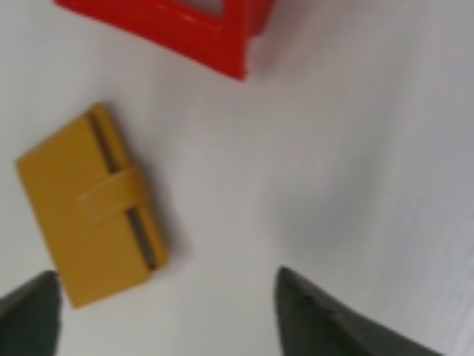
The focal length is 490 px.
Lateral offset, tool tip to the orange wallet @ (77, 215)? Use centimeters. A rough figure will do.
6 centimeters left
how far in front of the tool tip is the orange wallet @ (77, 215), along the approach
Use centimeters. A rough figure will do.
11 centimeters
